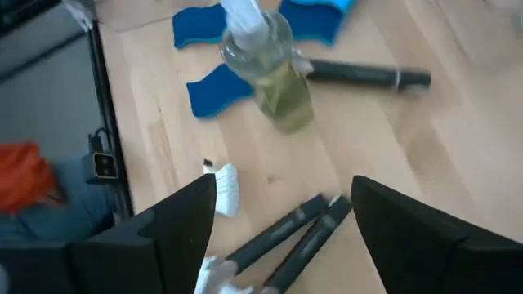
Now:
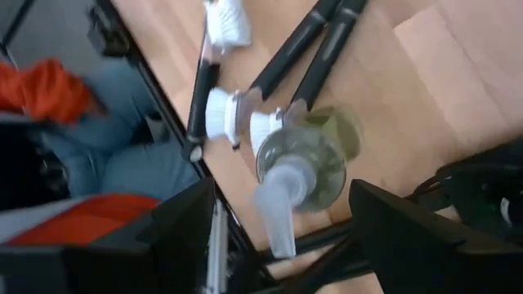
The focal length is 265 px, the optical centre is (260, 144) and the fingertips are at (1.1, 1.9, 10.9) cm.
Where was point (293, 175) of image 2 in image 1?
out of view
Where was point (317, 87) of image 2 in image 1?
[291, 280]
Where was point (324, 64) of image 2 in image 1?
[300, 261]
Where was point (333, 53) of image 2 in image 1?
[310, 253]
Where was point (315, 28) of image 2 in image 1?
[297, 225]
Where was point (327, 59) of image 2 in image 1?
[304, 257]
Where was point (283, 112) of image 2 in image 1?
[254, 292]
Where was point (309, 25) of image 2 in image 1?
[292, 220]
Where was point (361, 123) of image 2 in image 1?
out of view
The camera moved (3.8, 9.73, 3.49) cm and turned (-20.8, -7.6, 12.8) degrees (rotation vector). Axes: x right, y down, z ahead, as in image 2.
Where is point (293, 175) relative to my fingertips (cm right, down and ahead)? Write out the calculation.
In image 1: out of view, so can't triangulate
Depth by eye ≈ 14.2 cm
Right of the camera = (x − centre x) × depth / focal length = (293 − 260) × 14.2 / 265 = 1.8 cm
Down from the camera = (y − centre y) × depth / focal length = (175 − 144) × 14.2 / 265 = 1.7 cm
Offset = (right, down, depth) − fingertips = (1.8, 1.7, 14.2) − (1.1, 1.9, 10.9) = (0.7, -0.2, 3.3) cm
Between the fingers? no
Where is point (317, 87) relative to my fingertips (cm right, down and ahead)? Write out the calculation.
In image 1: (291, 280)
Lens distortion: small
With the camera's turn undone = (291, 280) rotated by (20.8, 7.6, -12.8) degrees = (340, 163)
Shift in y = 163 − 87 = 76 px
Pixels from centre = 163 − 144 = 19 px
Depth = (focal length × move down − pixels from centre × move ahead) / shift = (265 × 9.73 − 19 × 3.49) / 76 = (2578.45 − 66.31) / 76 = 2512.14 / 76 = 33.1 cm
Right of the camera = (x − centre x) × depth / focal length = (317 − 260) × 33.1 / 265 = 7.1 cm
Down from the camera = (y − centre y) × depth / focal length = (87 − 144) × 33.1 / 265 = -7.1 cm
Offset = (right, down, depth) − fingertips = (7.1, -7.1, 33.1) − (1.1, 1.9, 10.9) = (6.0, -9.0, 22.2) cm
Between the fingers? no
